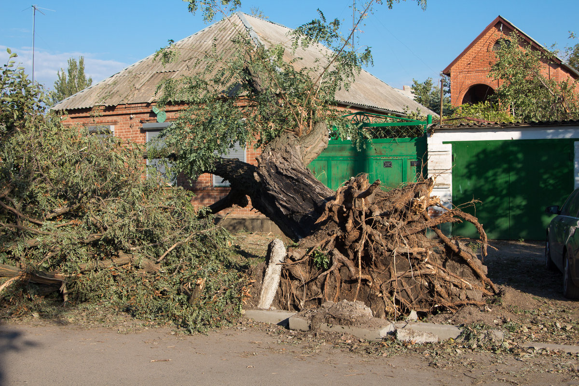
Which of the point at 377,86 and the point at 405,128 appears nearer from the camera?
the point at 405,128

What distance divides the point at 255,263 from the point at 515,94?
38.2 feet

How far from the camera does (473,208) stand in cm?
1068

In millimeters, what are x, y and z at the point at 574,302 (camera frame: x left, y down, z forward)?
(-3705, 1421, 5941)

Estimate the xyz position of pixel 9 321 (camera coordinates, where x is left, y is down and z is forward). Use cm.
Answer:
(339, 155, 554)

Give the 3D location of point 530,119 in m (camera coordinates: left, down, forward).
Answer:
(-7.86, -2.39, 14.91)

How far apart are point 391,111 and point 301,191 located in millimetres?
10683

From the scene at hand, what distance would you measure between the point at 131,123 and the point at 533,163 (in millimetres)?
11505

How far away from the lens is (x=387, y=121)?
15.1 m

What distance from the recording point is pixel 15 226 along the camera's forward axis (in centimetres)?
645

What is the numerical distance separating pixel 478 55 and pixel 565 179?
17.7m

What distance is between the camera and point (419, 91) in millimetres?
34688

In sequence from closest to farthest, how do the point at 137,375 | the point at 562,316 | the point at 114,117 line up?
the point at 137,375 < the point at 562,316 < the point at 114,117

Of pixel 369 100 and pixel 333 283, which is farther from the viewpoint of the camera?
pixel 369 100

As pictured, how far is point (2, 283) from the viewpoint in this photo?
236 inches

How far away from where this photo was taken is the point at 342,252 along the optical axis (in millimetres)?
5809

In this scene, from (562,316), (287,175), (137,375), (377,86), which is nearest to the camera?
(137,375)

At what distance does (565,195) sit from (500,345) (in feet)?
23.8

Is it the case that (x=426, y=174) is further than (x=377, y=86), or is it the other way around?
(x=377, y=86)

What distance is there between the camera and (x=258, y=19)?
19219 millimetres

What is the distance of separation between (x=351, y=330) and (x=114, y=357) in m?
2.35

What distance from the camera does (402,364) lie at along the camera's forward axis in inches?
161

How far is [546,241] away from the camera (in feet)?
25.9
